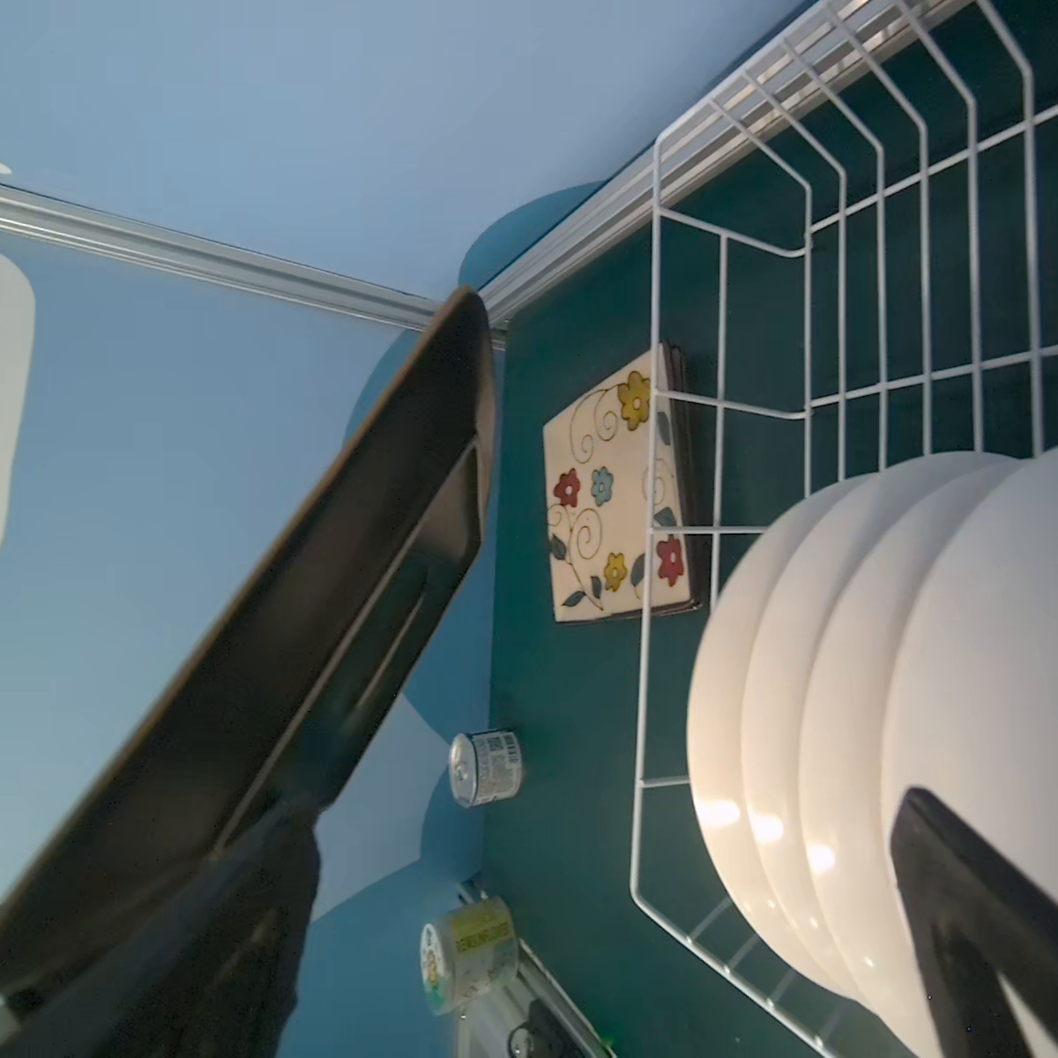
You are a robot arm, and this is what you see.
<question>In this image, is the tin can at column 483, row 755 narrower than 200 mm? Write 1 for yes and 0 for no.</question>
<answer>1</answer>
